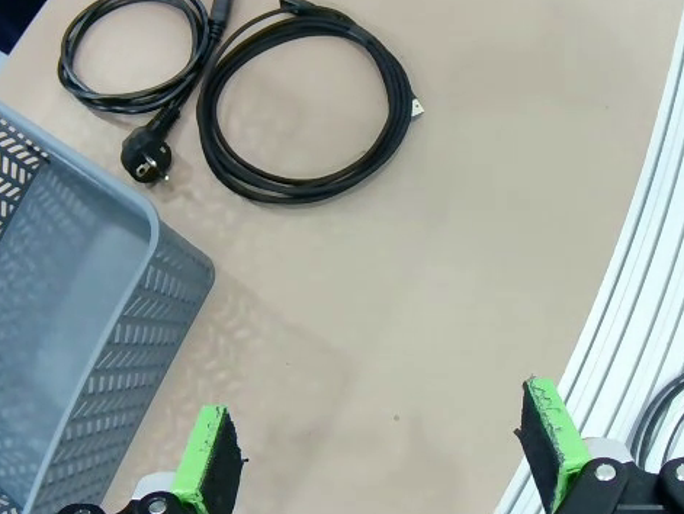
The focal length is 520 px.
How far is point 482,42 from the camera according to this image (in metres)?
0.404

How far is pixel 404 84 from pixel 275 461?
0.298m

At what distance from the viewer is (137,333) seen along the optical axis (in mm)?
294

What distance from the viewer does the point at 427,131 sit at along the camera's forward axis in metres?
0.393

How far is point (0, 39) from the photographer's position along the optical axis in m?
0.750

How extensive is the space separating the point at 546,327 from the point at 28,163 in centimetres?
44.5

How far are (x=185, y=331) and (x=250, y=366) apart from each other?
0.055 m

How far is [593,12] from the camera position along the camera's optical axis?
40.3cm

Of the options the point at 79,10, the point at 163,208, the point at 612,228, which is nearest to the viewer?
the point at 612,228

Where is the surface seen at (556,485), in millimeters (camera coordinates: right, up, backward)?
(45, -49, -97)

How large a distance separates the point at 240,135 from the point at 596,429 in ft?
1.482

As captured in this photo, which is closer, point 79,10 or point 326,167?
point 326,167

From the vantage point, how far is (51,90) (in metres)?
0.429

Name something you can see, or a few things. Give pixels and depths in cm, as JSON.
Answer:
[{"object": "large coil", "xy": [295, 190], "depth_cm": 38.1}, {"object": "smaller coil", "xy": [64, 58], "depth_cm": 41.8}]

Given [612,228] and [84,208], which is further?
[84,208]

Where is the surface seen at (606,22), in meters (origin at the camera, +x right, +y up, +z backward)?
(0.236, 0.215, -0.401)

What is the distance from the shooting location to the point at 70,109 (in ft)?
1.388

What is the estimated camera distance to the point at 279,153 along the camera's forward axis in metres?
0.399
